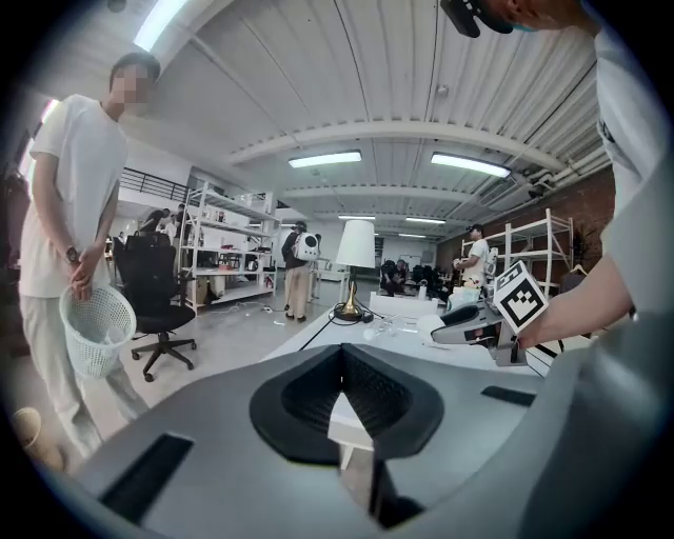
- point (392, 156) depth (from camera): 2.4 m
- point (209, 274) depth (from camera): 2.1 m
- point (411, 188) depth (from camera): 3.4 m
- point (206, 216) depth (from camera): 2.0 m
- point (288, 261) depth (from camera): 2.3 m
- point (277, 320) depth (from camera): 2.3 m
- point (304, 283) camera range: 2.4 m
